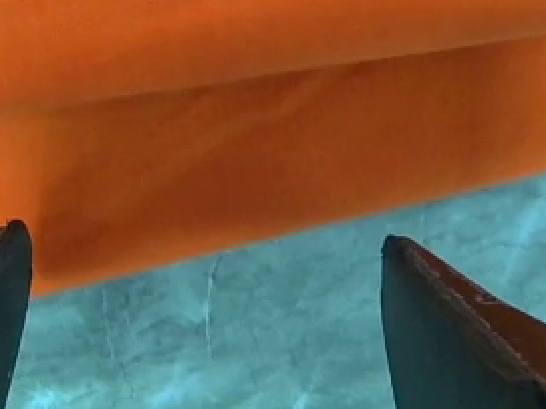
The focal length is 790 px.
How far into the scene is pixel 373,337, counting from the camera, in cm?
20.0 cm.

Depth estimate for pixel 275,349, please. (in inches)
7.7 in.

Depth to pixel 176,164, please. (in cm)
16.4 cm.

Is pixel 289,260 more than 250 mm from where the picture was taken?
Nope.

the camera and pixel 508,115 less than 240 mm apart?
Yep.

